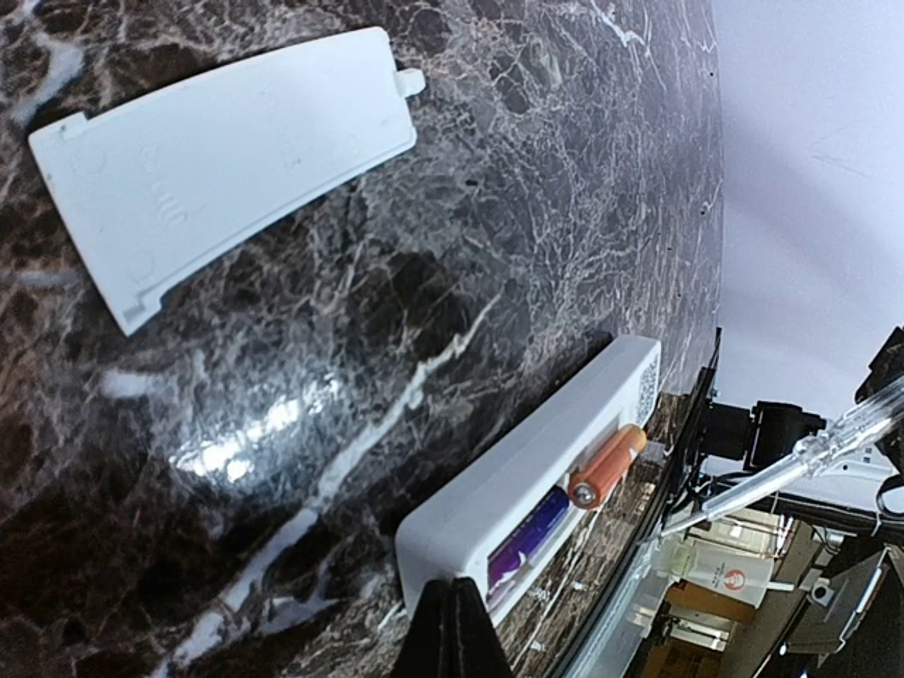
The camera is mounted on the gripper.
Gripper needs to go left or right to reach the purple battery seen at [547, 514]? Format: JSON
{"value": "right"}

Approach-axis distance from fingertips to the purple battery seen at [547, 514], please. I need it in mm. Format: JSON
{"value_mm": 26}

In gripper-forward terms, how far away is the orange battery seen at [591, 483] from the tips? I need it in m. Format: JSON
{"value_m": 0.033}

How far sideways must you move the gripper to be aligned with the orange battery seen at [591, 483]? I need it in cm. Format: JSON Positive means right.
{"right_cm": 3.7}

